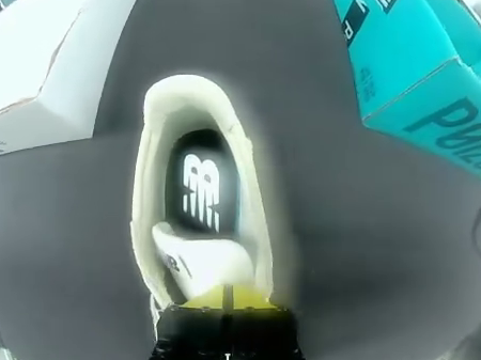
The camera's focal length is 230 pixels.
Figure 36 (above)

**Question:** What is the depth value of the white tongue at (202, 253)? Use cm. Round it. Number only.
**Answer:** 11

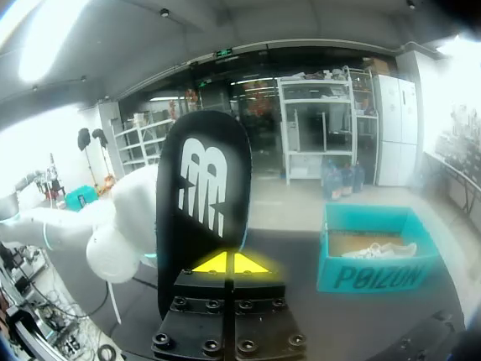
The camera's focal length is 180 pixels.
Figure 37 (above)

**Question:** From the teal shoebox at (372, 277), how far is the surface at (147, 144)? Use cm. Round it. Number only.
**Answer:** 448

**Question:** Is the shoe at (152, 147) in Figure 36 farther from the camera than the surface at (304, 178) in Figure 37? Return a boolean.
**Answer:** false

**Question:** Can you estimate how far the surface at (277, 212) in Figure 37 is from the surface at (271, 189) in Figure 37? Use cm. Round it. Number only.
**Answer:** 71

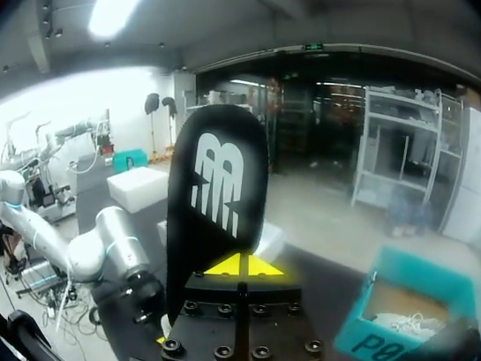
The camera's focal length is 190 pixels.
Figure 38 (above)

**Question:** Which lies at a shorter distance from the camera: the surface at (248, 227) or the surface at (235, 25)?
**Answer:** surface at (248, 227)

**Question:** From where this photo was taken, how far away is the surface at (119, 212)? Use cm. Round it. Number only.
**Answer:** 42

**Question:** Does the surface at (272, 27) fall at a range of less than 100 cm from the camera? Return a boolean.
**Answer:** false

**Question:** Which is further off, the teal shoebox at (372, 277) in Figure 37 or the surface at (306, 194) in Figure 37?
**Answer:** surface at (306, 194) in Figure 37

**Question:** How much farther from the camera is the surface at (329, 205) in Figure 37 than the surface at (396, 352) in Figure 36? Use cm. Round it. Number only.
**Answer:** 40

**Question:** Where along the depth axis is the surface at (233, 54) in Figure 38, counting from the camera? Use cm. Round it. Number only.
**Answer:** 342

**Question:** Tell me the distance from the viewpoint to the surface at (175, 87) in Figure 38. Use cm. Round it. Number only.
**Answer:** 432

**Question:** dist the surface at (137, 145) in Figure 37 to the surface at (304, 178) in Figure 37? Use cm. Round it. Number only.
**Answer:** 382

